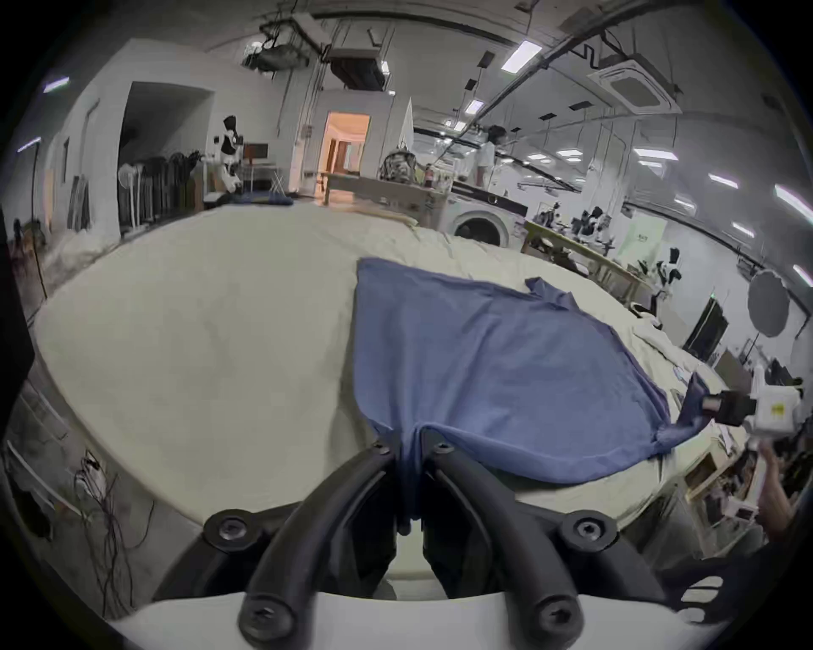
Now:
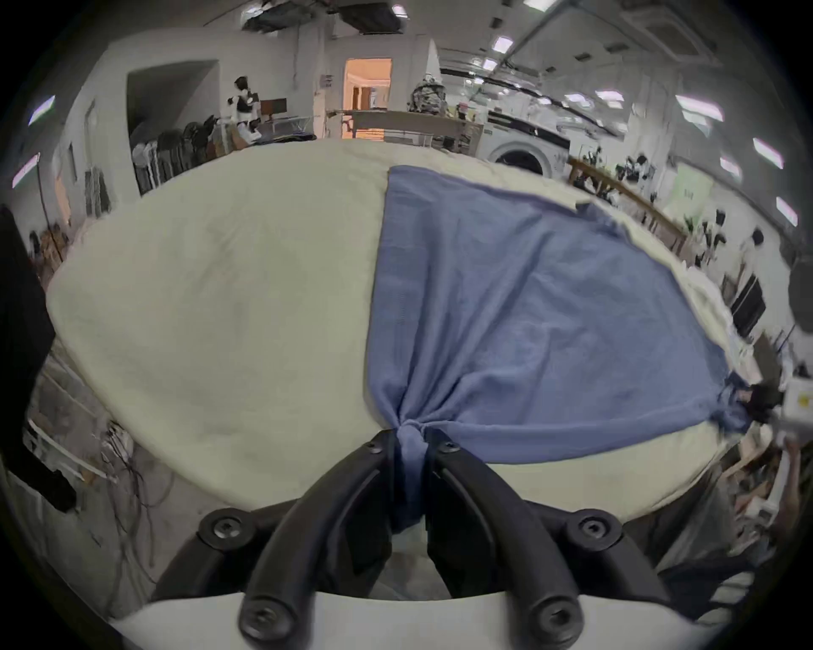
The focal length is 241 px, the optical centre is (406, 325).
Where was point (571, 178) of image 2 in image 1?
[527, 242]
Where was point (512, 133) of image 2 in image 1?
[473, 202]
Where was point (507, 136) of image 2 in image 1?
[468, 206]
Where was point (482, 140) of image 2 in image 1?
[445, 210]
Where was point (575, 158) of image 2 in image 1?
[532, 222]
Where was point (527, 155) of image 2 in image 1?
[487, 222]
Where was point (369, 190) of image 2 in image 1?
[343, 289]
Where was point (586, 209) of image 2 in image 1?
[535, 284]
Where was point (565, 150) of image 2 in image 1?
[522, 216]
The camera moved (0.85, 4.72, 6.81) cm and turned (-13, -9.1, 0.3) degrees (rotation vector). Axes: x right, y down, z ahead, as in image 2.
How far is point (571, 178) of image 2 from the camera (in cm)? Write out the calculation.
Match in image 1: (527, 242)
Lens distortion: too large to triangulate
Estimated depth ≈ 122.8 cm
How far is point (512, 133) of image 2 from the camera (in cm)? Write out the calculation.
Match in image 1: (473, 202)
Lens distortion: too large to triangulate
Estimated depth ≈ 106.5 cm
